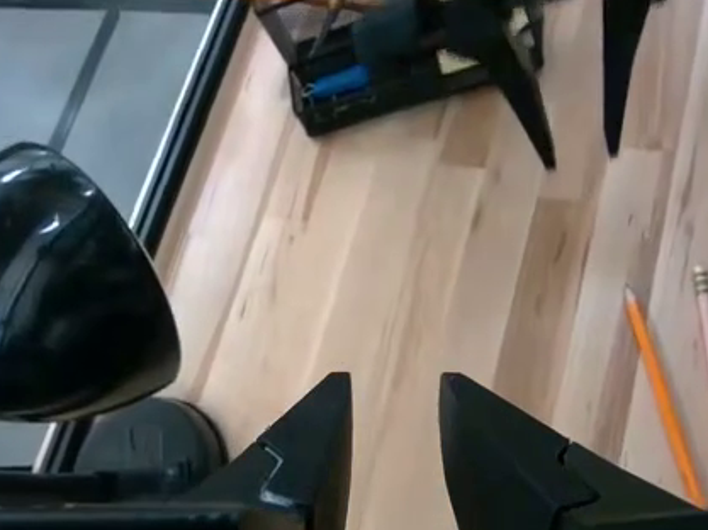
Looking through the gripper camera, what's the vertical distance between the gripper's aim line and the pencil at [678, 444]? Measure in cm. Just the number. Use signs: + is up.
-13.8

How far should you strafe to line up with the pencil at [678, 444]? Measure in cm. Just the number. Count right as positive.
+18.7

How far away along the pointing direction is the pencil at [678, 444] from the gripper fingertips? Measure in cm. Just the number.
18.9

